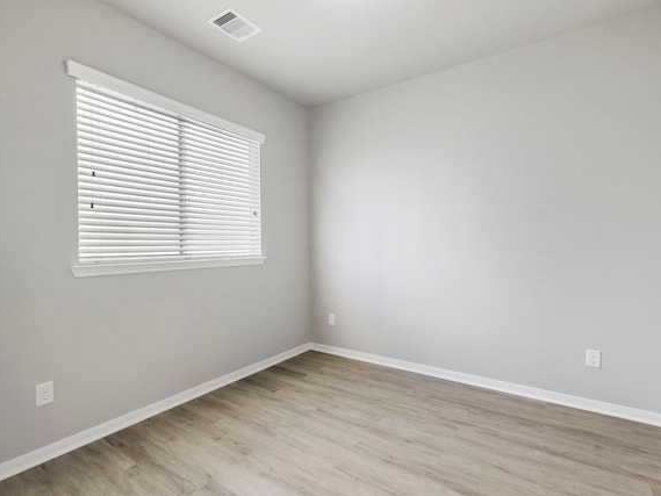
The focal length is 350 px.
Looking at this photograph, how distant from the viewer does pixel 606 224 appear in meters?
2.38

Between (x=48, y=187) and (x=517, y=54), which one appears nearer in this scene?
(x=48, y=187)

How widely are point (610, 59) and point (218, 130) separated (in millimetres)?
2929

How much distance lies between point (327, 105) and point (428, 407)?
309 centimetres

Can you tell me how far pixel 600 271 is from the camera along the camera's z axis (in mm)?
2412

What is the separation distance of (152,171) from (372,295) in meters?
2.22

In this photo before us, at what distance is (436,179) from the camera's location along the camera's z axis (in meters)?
3.09

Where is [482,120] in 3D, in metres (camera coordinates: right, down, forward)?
(1.25, -1.05, 2.85)

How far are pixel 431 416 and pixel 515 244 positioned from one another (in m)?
1.44

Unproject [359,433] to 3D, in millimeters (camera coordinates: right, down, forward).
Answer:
(183, 1168, 2187)

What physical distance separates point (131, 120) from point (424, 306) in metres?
2.73

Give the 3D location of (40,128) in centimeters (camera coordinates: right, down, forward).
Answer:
(-160, -66, 193)

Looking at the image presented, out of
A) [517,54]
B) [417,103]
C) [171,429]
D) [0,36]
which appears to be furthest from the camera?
[417,103]

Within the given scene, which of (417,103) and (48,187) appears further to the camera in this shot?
(417,103)

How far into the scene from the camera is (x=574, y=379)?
2.51 meters

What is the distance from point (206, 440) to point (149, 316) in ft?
3.01

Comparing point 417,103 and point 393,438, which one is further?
point 417,103

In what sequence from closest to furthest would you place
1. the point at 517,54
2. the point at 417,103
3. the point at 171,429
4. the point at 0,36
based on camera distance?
the point at 0,36
the point at 171,429
the point at 517,54
the point at 417,103

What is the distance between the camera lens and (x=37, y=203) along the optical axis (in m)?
1.92

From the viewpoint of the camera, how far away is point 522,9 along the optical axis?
2.25 m

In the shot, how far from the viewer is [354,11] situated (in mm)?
2272

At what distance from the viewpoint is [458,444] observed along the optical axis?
2057mm

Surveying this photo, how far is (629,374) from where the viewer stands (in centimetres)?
234
